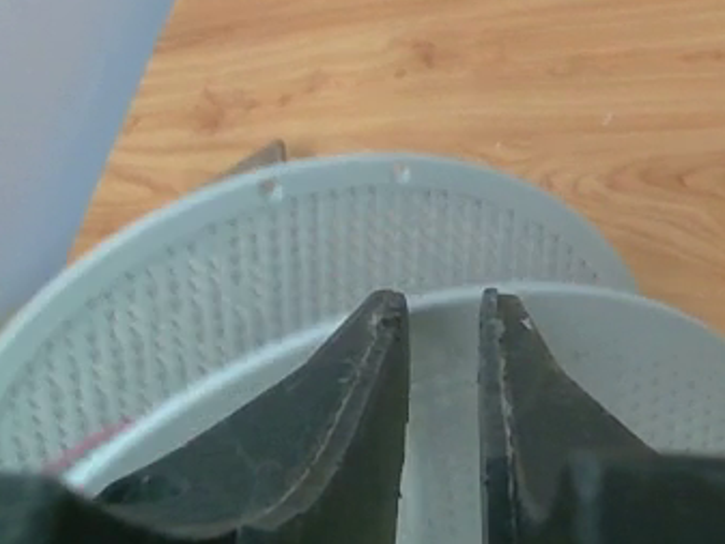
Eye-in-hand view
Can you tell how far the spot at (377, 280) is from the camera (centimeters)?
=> 21.8 cm
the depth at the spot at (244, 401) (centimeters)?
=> 15.6 cm
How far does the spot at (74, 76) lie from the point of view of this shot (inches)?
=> 29.7 in
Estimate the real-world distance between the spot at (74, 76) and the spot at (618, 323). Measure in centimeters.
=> 66.3 cm
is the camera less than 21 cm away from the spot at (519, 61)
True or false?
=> false
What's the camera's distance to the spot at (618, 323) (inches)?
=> 6.9 in
